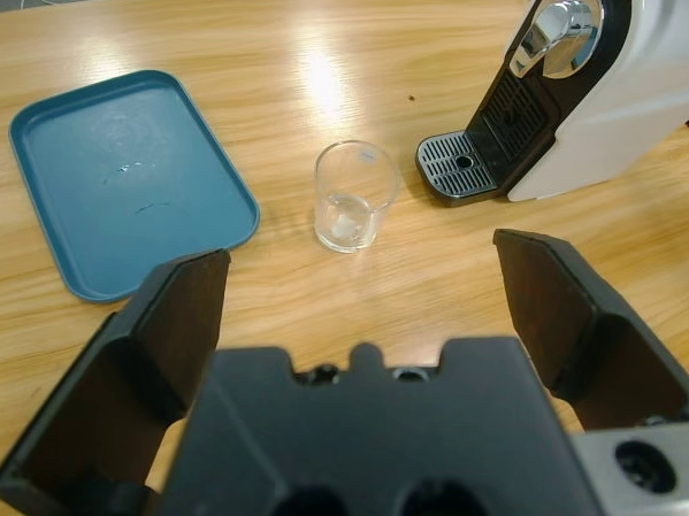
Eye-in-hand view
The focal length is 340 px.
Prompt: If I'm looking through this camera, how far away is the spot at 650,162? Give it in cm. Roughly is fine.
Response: 46 centimeters

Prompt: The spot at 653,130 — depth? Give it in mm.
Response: 338 millimeters

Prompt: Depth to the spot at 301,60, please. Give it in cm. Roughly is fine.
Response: 45 centimeters

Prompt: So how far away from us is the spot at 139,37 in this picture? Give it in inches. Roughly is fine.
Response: 17 inches

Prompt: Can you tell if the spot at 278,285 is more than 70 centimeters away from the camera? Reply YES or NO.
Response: NO

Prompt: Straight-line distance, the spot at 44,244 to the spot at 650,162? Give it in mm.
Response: 718 millimeters

